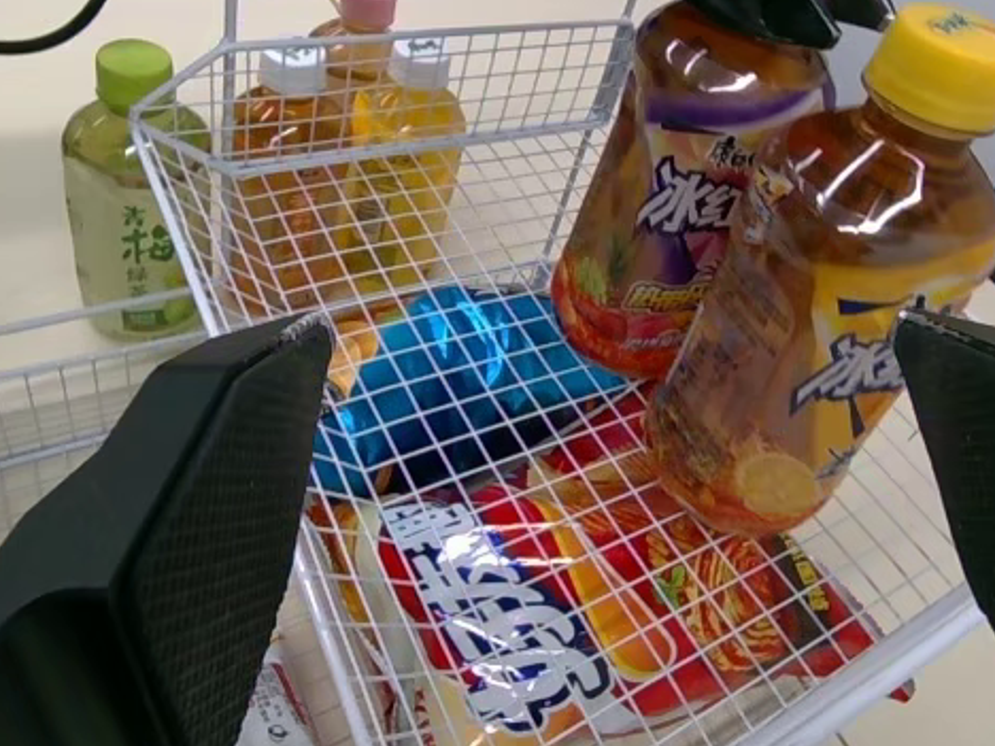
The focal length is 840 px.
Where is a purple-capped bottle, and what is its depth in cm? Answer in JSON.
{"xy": [709, 92], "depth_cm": 22.2}
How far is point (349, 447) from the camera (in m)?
0.313
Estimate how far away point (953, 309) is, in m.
0.201
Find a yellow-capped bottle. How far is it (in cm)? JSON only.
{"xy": [870, 209], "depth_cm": 18.6}
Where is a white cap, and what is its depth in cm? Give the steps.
Location: (419, 60)
Opposite edges: (390, 63), (449, 63)
Span in the image = 449 − 390 = 59 px
Actual span ≈ 2.8 cm
Distance from the camera = focal length × actual span / span in the image = 840 × 2.8 / 59 = 39.9 cm
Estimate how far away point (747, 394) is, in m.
0.228
